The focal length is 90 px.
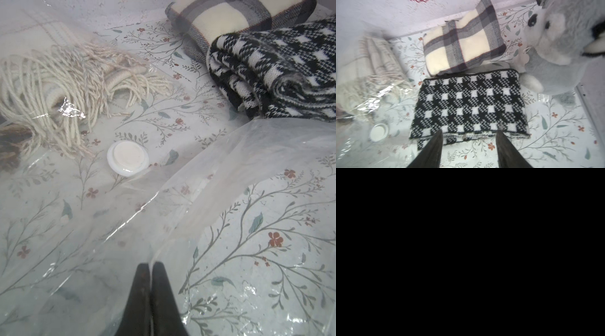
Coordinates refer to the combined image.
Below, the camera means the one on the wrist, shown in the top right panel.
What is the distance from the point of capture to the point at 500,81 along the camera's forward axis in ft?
0.833

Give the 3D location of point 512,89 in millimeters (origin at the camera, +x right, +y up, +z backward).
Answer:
(113, -17, -241)

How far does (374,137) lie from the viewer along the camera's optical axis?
1.104 ft

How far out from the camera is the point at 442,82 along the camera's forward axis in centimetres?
28.9

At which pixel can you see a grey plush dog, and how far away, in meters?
[554, 43], 0.144 meters

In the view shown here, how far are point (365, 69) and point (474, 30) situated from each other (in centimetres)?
40.6

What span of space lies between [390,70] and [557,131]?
1.859 feet

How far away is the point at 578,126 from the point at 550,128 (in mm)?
68

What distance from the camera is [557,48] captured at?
14.6 cm

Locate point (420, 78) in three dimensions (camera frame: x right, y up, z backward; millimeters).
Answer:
(-192, 17, -374)

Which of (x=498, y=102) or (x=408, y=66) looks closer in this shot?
(x=498, y=102)

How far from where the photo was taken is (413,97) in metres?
0.353

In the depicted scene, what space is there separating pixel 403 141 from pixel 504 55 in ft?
1.451

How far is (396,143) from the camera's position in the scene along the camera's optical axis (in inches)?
12.51

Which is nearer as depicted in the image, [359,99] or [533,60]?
[533,60]

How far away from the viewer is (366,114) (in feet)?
1.173

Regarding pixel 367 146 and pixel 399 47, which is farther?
pixel 399 47

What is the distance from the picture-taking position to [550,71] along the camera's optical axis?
20.5cm
